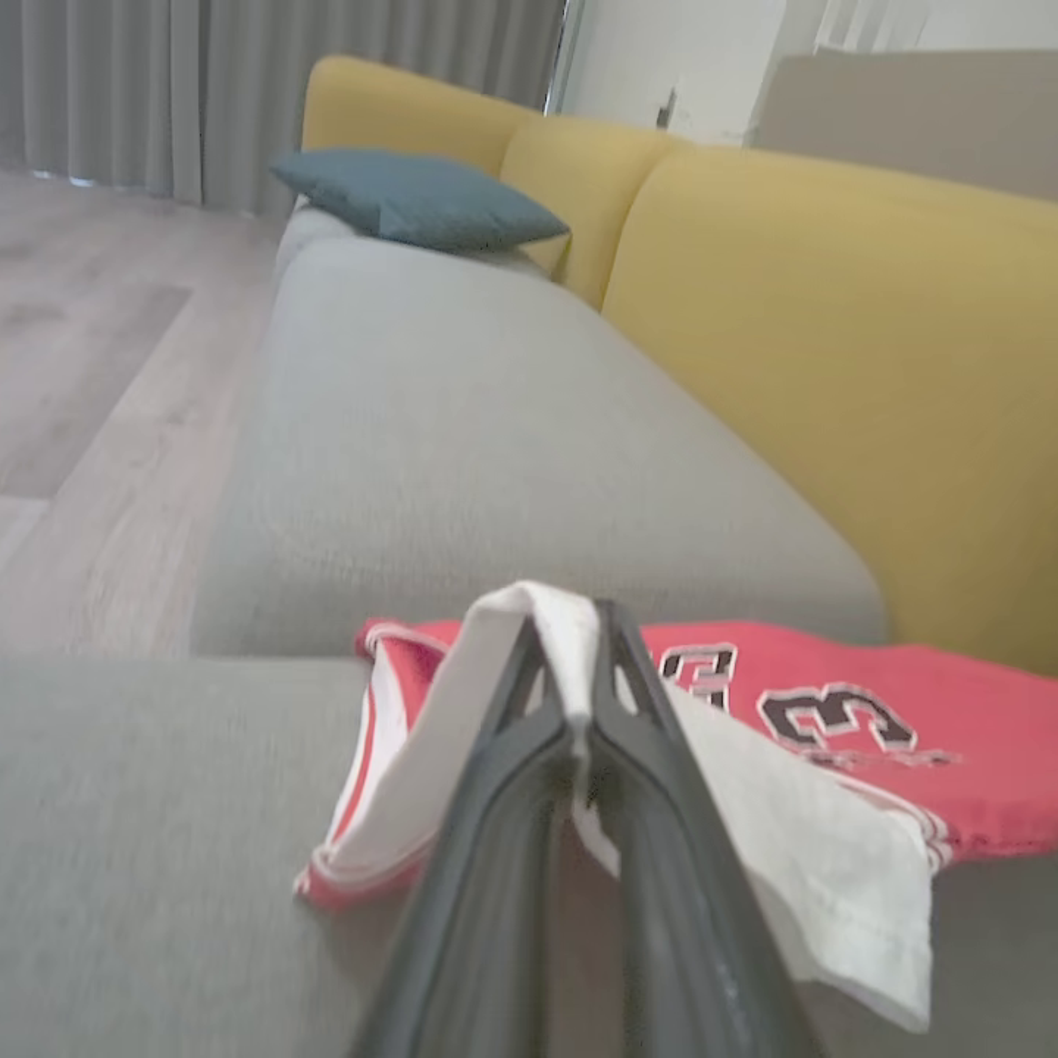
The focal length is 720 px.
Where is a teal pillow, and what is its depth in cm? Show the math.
Position in the image: (420, 200)
Edge pixels: (272, 168), (566, 230)
Size in pixels = √((566 - 272)² + (230 - 168)²) = 300 px
Actual size ≈ 63.7 cm
Depth = focal length · actual size / size in pixels = 720 · 63.7 / 300 = 152.9 cm
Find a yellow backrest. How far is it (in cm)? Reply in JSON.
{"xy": [1048, 387], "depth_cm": 56.8}
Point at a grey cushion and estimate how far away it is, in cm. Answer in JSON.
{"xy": [473, 450], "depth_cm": 58.2}
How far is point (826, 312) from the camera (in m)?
0.83
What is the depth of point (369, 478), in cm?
52.0
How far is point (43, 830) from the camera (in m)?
0.22
